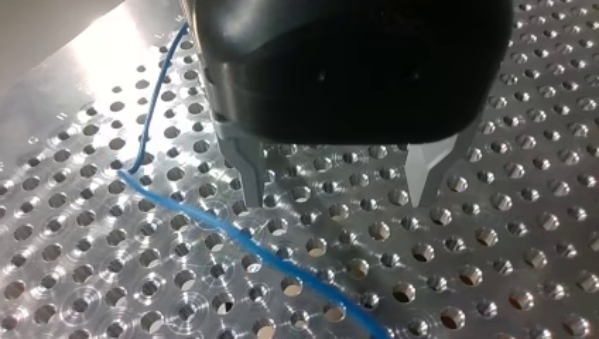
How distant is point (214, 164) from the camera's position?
0.214 meters

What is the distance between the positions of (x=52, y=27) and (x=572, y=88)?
324 millimetres

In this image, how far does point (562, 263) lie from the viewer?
0.174 m

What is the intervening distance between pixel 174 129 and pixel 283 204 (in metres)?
0.078

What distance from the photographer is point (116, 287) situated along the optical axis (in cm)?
18.0

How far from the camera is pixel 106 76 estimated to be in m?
0.257

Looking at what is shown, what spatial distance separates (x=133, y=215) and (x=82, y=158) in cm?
4.9

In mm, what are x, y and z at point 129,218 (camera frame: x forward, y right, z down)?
(199, -81, 16)

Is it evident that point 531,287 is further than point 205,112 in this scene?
No

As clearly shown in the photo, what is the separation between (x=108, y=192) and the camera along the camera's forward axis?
0.682 feet

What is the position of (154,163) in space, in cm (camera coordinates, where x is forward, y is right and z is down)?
(21.7, -7.6, -1.0)

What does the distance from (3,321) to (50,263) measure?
0.028 metres

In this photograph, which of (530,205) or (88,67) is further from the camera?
(88,67)

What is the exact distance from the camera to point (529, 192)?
0.196m

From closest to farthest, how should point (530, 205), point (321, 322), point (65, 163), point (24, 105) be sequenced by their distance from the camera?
point (321, 322), point (530, 205), point (65, 163), point (24, 105)

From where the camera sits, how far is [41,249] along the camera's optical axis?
0.192 m

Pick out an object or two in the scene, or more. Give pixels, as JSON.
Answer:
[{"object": "cable", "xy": [233, 236]}]

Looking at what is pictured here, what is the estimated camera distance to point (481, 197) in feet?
0.637
